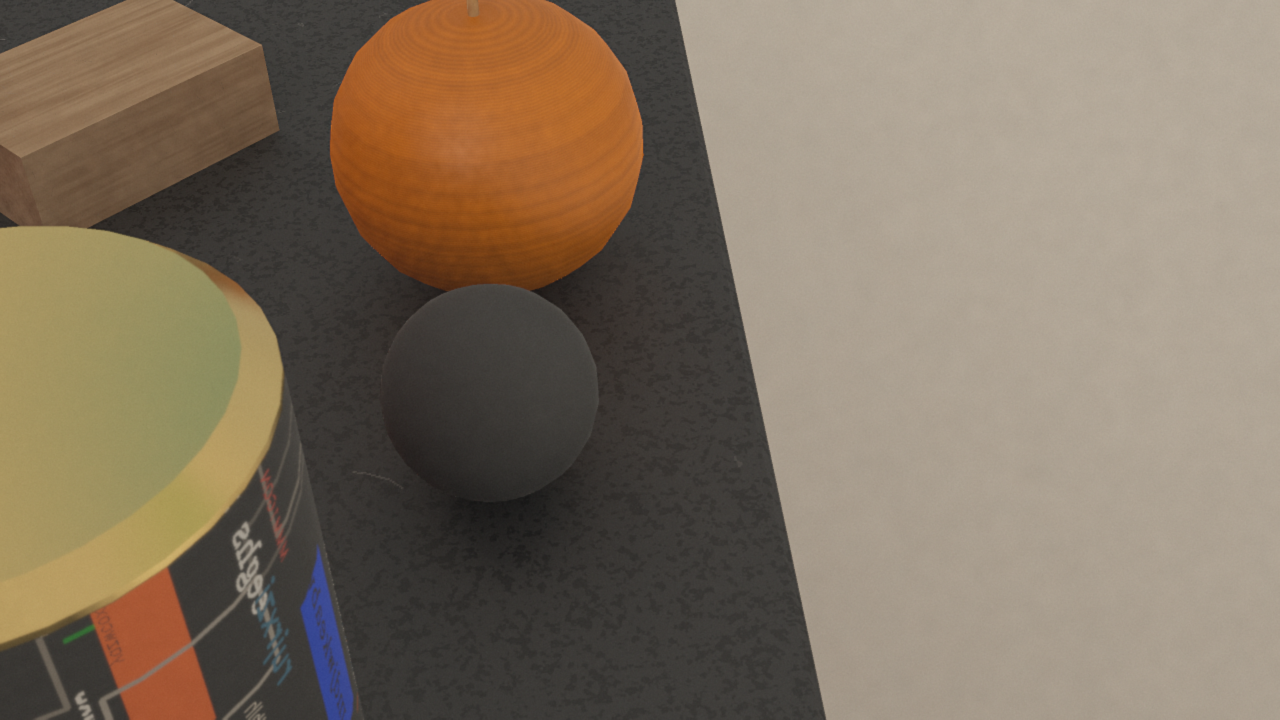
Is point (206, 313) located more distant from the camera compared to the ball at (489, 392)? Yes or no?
No.
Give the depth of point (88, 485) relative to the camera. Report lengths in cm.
Approximately 16.7 centimeters.
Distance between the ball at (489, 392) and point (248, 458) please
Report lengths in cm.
Approximately 11.8 centimeters.
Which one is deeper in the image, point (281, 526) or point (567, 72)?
Point (567, 72).
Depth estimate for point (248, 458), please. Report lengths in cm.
Approximately 17.4 centimeters.
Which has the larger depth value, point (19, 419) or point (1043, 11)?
Point (1043, 11).
